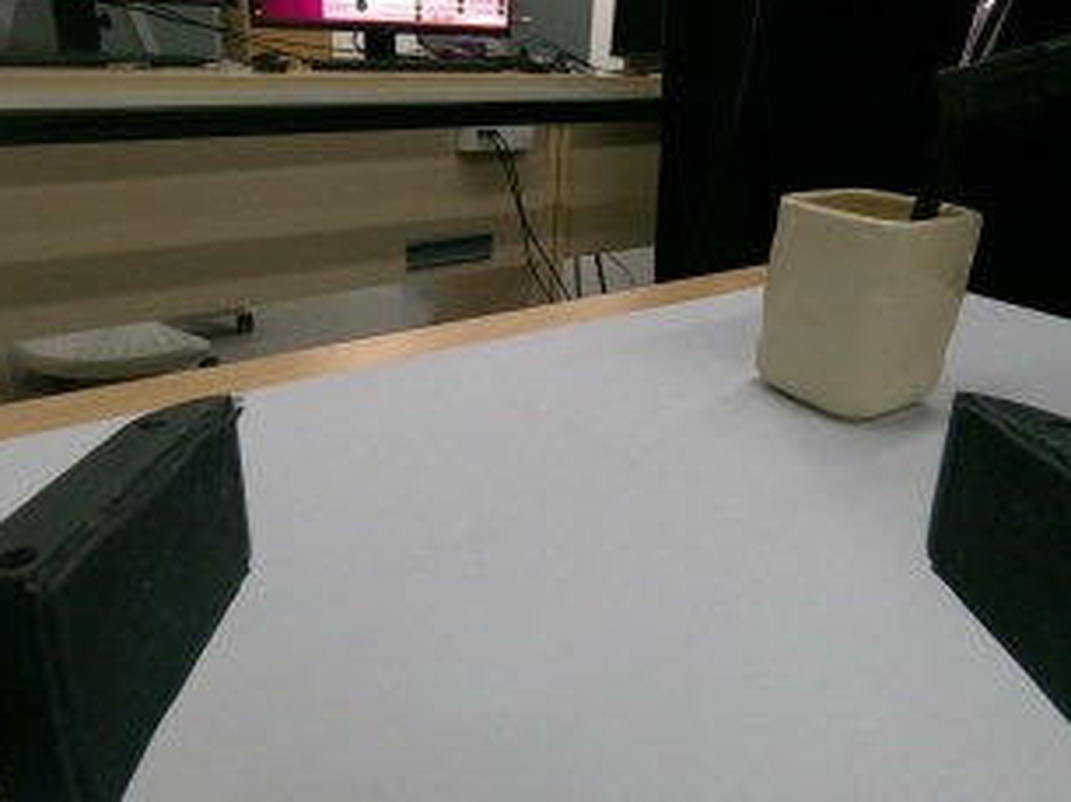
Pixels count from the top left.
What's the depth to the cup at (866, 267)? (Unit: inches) 14.6 inches
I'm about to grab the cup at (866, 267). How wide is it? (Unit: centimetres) 9.5 centimetres
